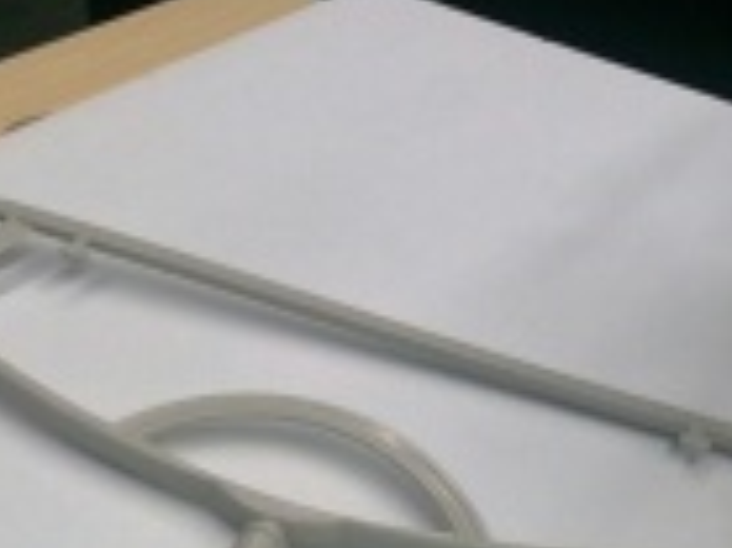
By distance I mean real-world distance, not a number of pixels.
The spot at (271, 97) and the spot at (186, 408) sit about 9.3 inches from each other.
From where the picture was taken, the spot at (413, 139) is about 22.1 inches away.
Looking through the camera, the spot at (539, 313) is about 17.9 inches away.
